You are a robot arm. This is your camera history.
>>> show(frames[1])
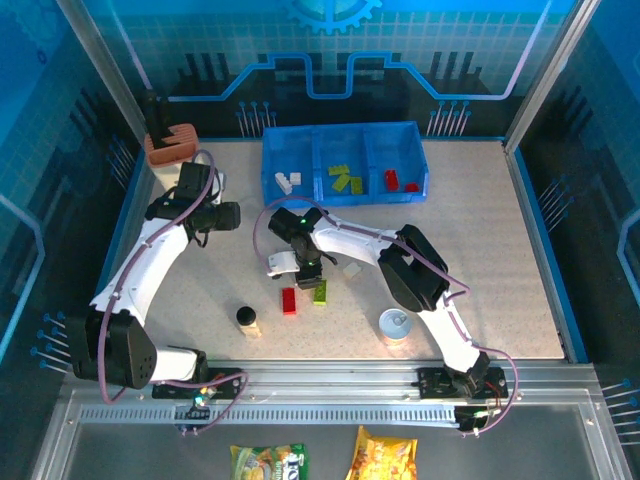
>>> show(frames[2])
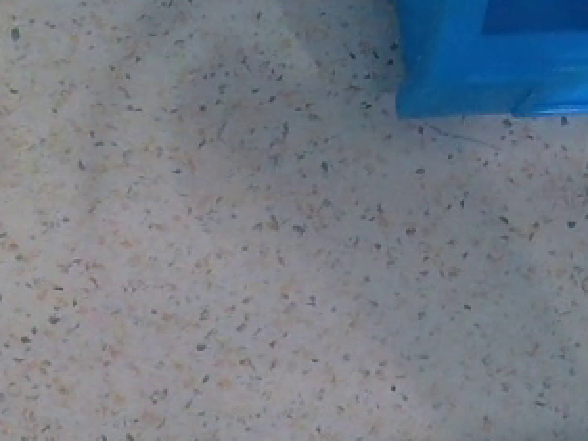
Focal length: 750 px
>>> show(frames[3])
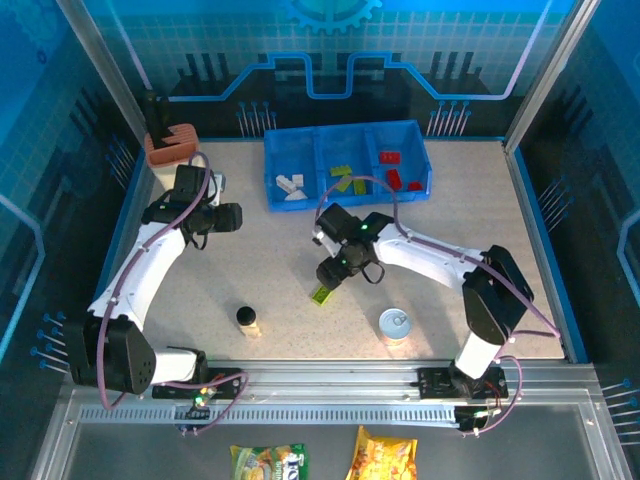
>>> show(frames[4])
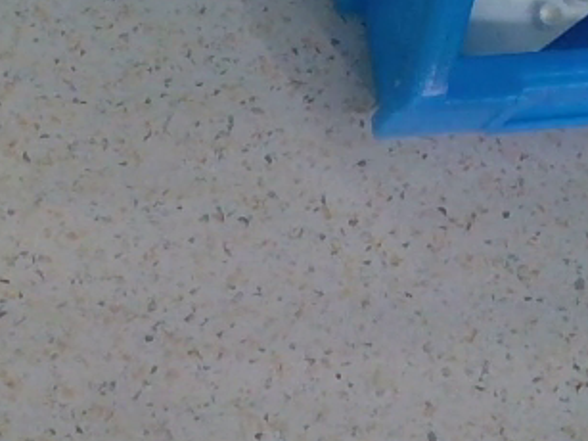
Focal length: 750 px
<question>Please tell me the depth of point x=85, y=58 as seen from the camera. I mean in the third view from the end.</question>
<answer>281 millimeters.</answer>
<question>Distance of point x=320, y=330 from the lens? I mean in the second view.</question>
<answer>270 millimeters.</answer>
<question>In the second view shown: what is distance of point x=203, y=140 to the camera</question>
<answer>280 millimeters.</answer>
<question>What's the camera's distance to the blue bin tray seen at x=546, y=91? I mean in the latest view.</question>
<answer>257 millimeters.</answer>
